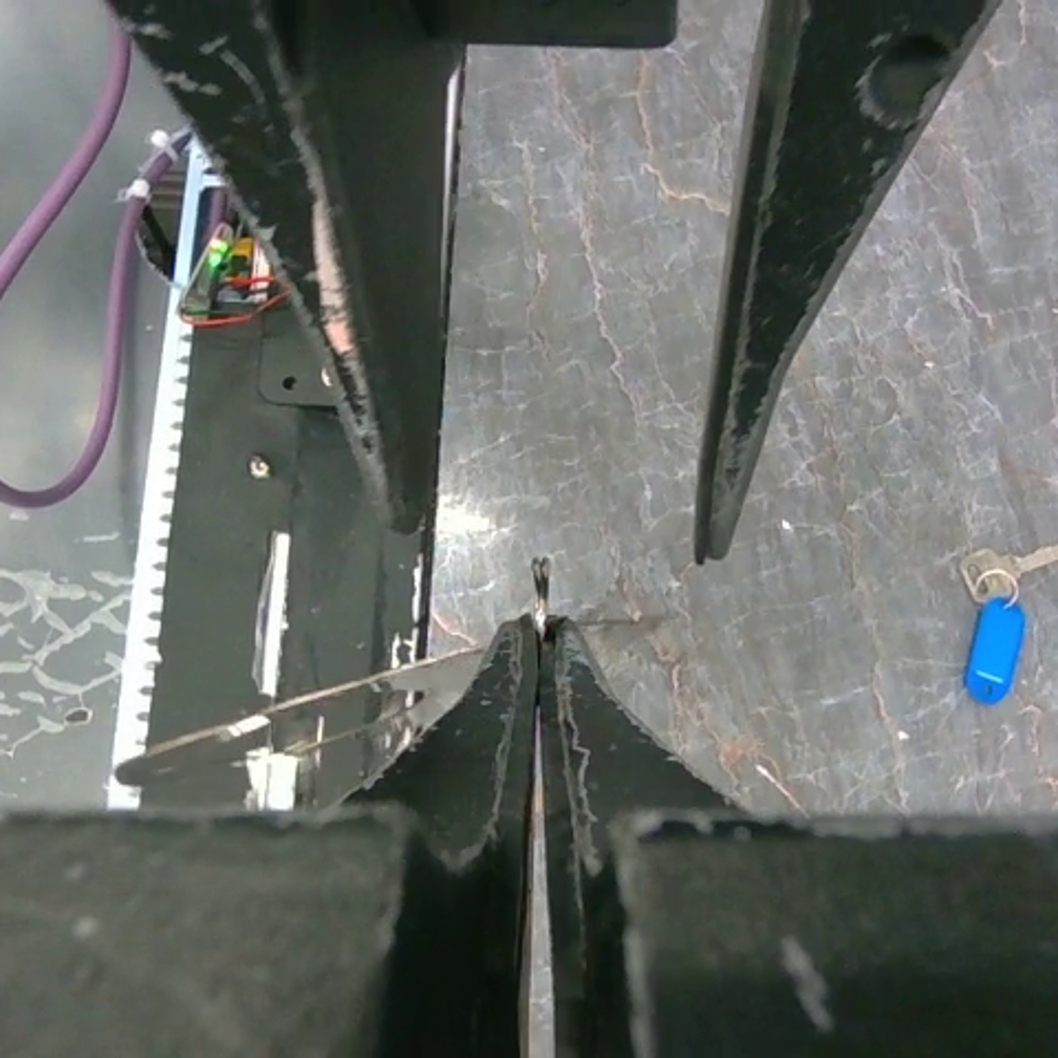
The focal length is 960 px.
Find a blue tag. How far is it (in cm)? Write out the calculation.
Position in the image: (999, 618)
Edges: (982, 701), (1007, 600)
Size in the image = √((1007 − 982)² + (701 − 600)²) = 104 px
Actual size ≈ 4.6 cm
Distance from the camera = focal length × actual size / size in the image = 960 × 4.6 / 104 = 42.5 cm
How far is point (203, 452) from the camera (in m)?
0.430
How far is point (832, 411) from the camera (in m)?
0.446
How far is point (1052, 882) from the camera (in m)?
0.031
